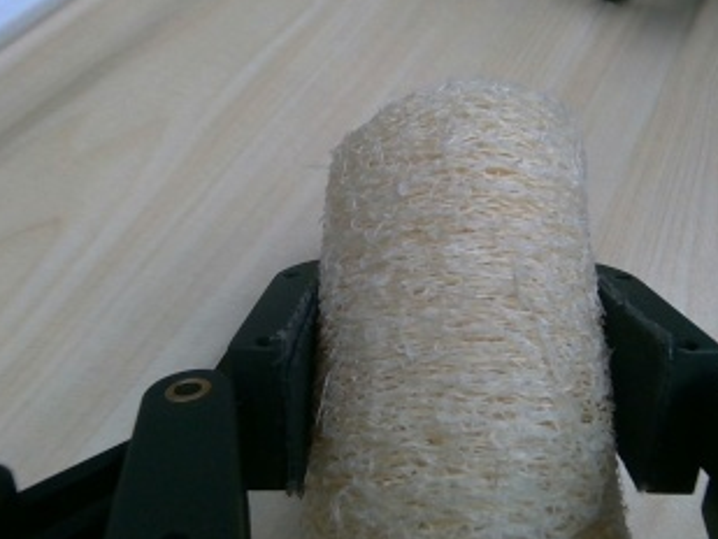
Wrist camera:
Determine the distance from the pale loofah roll at (x=461, y=324) to the spot at pixel (x=275, y=338).
Roughly 0.026 m.
Which sits further from the lens, the spot at pixel (x=482, y=66) or the spot at pixel (x=226, y=261)?
The spot at pixel (x=482, y=66).
Which one's nearer, the spot at pixel (x=275, y=338) or the spot at pixel (x=187, y=312)?
The spot at pixel (x=275, y=338).
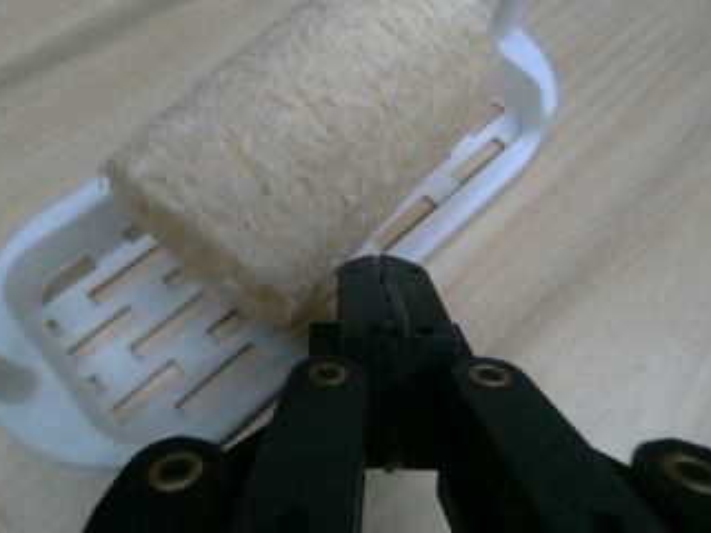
Determine the distance from the slotted white soap tray at (x=74, y=334) to the spot at pixel (x=694, y=258).
Roughly 0.169 m.
Which sits further from the lens, the spot at pixel (x=627, y=156) or the slotted white soap tray at (x=74, y=334)?
The spot at pixel (x=627, y=156).
Which one's nearer, the spot at pixel (x=569, y=38) or the spot at pixel (x=405, y=400)?
The spot at pixel (x=405, y=400).
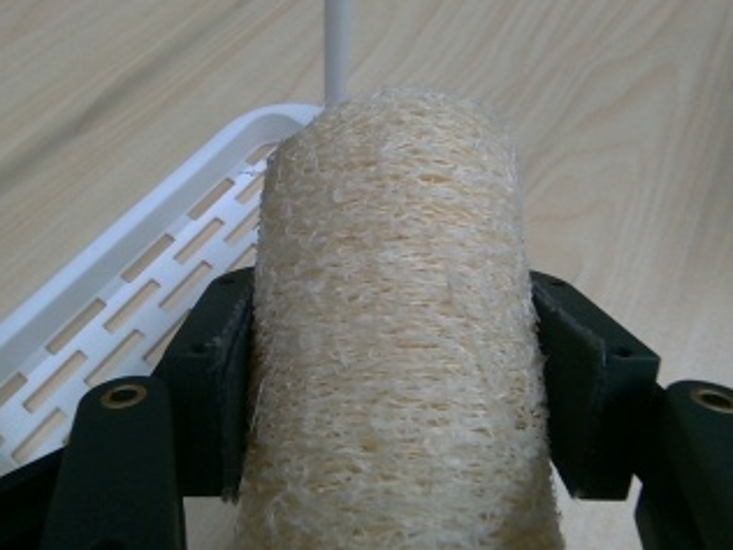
Determine the distance from the spot at pixel (x=200, y=249) to the white slotted tray at (x=110, y=314).
Roughly 0.037 m.
Which sits further from the lens, the spot at pixel (x=363, y=277) or the white slotted tray at (x=110, y=314)?
The white slotted tray at (x=110, y=314).
Which one's nearer, the spot at pixel (x=710, y=31) or the spot at pixel (x=200, y=249)?
The spot at pixel (x=200, y=249).
